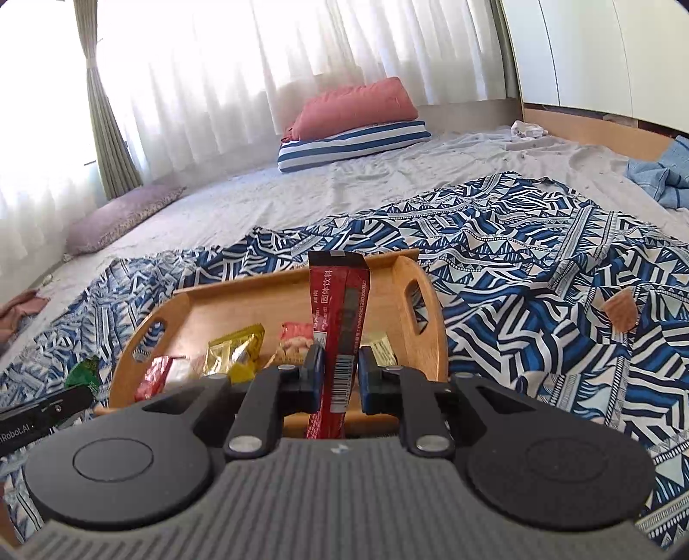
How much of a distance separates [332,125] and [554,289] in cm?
117.5

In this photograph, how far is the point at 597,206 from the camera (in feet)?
1.472

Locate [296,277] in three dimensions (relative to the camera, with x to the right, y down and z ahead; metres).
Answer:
(-0.062, 0.003, 0.441)

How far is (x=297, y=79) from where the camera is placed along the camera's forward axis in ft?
4.679

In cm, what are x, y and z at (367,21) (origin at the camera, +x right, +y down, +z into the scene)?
(13.7, -129.0, 125.5)

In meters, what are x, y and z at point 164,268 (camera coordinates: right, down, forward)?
(-0.379, -0.015, 0.619)

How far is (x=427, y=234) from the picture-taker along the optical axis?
50.9 cm

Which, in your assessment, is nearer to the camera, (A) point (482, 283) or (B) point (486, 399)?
(B) point (486, 399)

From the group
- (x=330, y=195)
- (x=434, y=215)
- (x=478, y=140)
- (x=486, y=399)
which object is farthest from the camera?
(x=478, y=140)

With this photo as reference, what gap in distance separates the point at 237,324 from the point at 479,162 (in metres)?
0.786

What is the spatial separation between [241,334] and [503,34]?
184.1 cm

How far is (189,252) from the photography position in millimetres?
690

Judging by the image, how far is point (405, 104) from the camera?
1.200 metres

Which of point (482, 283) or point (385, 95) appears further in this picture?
point (385, 95)

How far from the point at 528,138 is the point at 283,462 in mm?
1337

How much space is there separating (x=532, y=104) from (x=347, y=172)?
1.035m

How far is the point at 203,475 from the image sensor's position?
0.146 feet

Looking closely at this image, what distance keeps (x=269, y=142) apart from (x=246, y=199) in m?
0.720

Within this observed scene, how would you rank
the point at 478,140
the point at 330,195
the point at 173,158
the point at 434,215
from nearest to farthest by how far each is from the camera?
the point at 434,215, the point at 330,195, the point at 478,140, the point at 173,158

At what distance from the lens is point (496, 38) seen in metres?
1.228

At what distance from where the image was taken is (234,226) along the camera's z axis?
2.618 ft

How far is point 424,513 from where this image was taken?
0.039m

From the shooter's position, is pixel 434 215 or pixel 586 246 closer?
pixel 586 246
